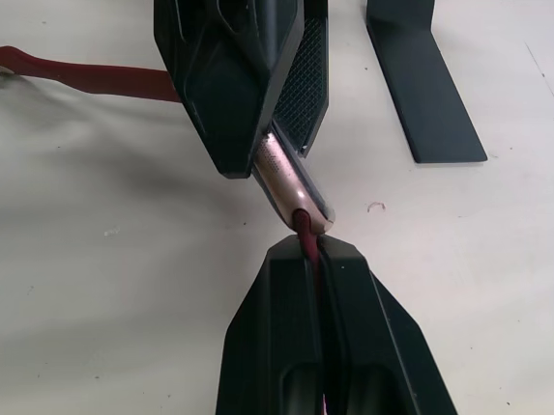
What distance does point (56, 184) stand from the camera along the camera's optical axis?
0.421 feet

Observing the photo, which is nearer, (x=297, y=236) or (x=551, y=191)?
(x=297, y=236)

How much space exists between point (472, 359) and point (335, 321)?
0.464ft

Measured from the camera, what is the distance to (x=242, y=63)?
0.231 ft

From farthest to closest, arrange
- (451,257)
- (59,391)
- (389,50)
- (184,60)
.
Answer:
(389,50)
(451,257)
(59,391)
(184,60)

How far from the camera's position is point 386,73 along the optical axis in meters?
0.23

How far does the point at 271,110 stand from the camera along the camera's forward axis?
3.04 inches

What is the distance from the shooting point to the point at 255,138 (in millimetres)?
75

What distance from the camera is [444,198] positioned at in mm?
206

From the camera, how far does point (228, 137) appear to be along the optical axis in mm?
75

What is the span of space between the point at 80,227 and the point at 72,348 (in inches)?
1.54

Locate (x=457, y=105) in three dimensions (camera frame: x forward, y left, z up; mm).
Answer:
(241, -115, 65)

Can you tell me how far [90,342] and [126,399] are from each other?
21mm

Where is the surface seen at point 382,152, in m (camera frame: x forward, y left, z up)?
(0.201, -0.056, 0.029)

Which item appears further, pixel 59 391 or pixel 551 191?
pixel 551 191

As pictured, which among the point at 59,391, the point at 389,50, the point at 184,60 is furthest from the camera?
the point at 389,50

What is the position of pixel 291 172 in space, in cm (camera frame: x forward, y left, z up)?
(9.1, -0.3, 0.8)

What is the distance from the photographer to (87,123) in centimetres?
14.1

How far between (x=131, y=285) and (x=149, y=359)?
25 millimetres

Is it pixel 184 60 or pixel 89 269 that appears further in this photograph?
pixel 89 269

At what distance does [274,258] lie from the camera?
3.09 inches

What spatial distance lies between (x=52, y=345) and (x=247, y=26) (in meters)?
0.11

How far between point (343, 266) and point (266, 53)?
0.04 m
